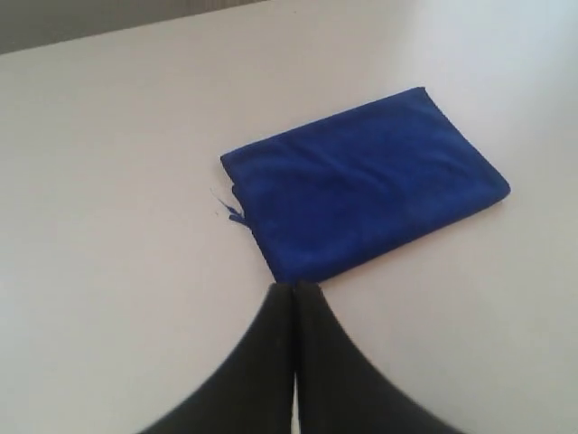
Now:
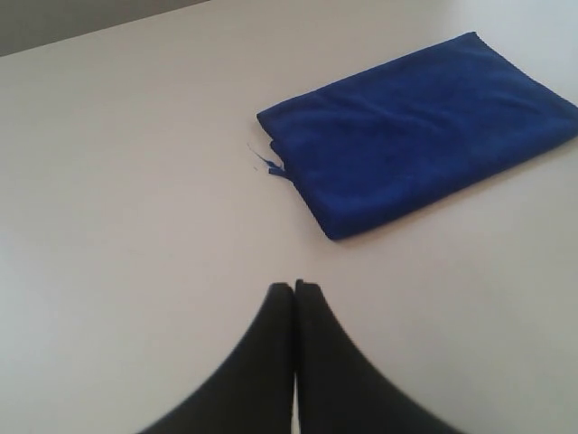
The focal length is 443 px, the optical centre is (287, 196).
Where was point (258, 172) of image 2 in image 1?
[219, 217]
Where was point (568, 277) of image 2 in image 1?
[476, 334]
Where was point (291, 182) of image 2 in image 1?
[250, 230]
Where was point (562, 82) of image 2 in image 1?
[492, 145]
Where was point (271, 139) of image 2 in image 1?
[233, 184]
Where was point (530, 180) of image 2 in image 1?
[455, 240]
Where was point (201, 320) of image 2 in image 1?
[163, 366]
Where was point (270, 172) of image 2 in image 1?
[230, 218]
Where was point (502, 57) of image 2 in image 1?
[444, 116]
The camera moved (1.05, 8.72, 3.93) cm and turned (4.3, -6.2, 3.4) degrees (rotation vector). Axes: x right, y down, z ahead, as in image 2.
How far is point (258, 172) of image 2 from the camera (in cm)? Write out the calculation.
In image 1: (219, 217)
Lens distortion: small
With the camera's turn undone = (219, 217) rotated by (-4.3, 6.2, -3.4) degrees = (269, 253)
Shift in y = 253 - 172 = 81 px
Pixels from centre = 253 - 196 = 57 px
Depth = (focal length * move down - pixels from centre * move ahead) / shift = (443 * 8.72 - 57 * 3.93) / 81 = (3862.96 - 224.01) / 81 = 3638.95 / 81 = 44.9 cm
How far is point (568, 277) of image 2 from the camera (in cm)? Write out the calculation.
In image 1: (476, 334)
Lens distortion: small
With the camera's turn undone = (476, 334) rotated by (-4.3, 6.2, -3.4) degrees = (552, 366)
Shift in y = 366 - 277 = 89 px
Pixels from centre = 366 - 196 = 170 px
Depth = (focal length * move down - pixels from centre * move ahead) / shift = (443 * 8.72 - 170 * 3.93) / 89 = (3862.96 - 668.1) / 89 = 3194.86 / 89 = 35.9 cm
